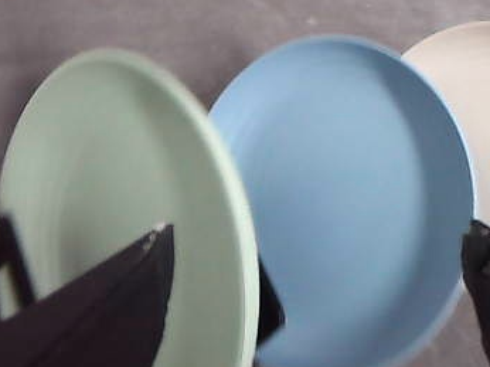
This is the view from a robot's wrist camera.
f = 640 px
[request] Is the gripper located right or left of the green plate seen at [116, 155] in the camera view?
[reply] right
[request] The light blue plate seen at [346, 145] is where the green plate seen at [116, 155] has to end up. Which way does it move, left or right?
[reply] right
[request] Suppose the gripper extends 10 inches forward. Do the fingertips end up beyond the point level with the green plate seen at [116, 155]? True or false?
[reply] true
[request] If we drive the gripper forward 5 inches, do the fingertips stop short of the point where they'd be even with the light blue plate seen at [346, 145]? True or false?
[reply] true
